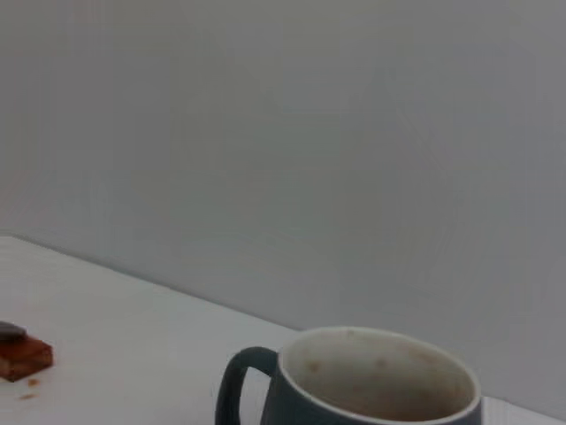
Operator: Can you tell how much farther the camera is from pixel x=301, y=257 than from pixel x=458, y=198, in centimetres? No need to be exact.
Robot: 7 cm
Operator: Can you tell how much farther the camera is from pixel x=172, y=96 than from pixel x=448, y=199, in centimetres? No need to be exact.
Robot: 10 cm
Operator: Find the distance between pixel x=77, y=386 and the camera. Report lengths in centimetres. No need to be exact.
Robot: 38 cm
